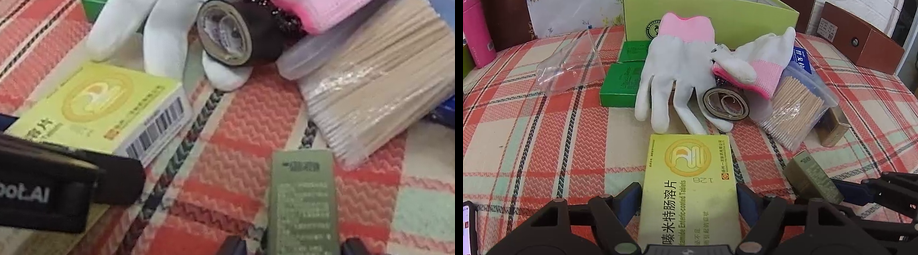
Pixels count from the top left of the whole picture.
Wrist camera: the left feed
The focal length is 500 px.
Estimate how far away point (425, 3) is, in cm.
20.9
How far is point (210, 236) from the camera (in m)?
0.179
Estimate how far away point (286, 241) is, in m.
0.135
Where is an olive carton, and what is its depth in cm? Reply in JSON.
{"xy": [303, 236], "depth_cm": 13.6}
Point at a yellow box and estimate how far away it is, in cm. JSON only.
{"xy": [102, 102], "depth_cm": 20.9}
